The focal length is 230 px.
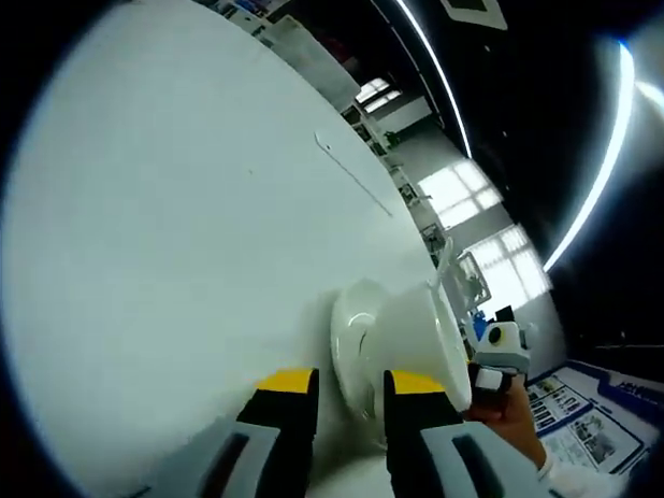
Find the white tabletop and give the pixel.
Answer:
(177,239)

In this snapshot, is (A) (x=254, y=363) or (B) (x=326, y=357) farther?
(B) (x=326, y=357)

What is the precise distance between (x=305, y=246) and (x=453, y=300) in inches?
77.13

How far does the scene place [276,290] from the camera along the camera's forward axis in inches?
5.16

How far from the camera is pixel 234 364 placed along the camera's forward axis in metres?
0.09

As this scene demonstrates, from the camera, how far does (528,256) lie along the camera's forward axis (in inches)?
130.53

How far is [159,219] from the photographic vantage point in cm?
8.6

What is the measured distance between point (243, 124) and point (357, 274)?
0.19 metres

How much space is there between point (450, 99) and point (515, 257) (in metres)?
3.37

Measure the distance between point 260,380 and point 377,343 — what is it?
0.07 metres

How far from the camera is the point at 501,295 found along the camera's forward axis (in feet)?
11.52

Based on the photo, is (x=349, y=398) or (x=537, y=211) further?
(x=537, y=211)

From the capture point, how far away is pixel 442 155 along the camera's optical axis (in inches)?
202.57

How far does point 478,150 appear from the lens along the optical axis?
12.810 ft

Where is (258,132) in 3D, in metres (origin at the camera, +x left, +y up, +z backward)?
(0.078, 0.122, -0.206)

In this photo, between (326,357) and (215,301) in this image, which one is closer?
(215,301)

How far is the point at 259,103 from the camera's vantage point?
0.24 meters

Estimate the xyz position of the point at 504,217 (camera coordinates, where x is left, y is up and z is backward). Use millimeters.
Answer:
(-3692, 764, -3850)
